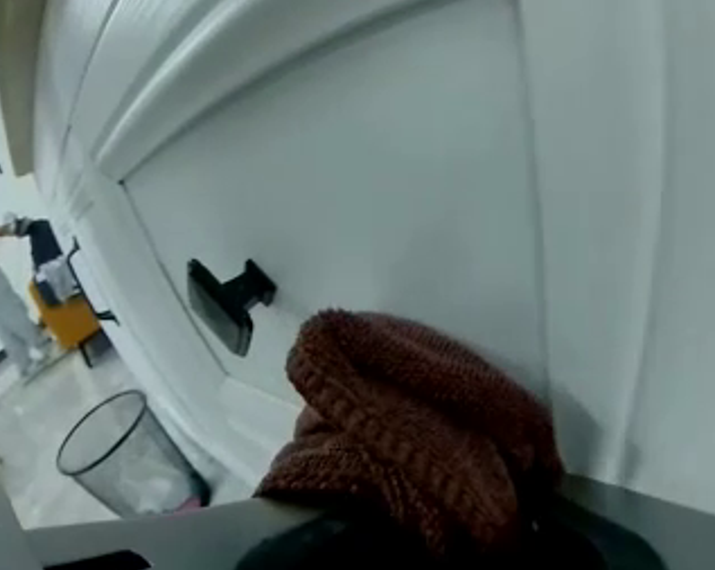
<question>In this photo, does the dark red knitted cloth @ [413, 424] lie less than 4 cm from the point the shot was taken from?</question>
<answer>no</answer>
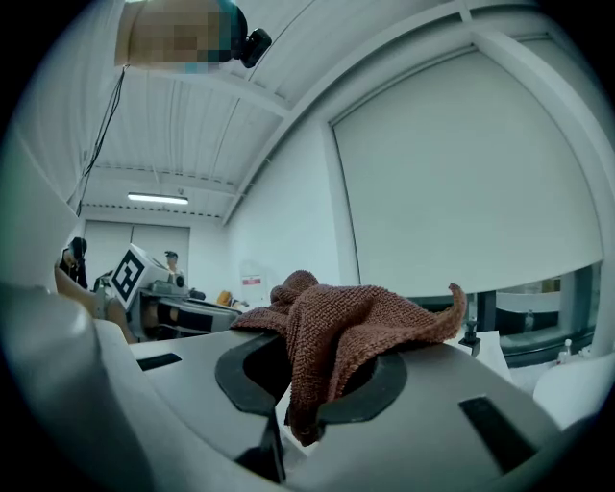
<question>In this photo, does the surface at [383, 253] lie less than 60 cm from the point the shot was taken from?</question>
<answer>no</answer>
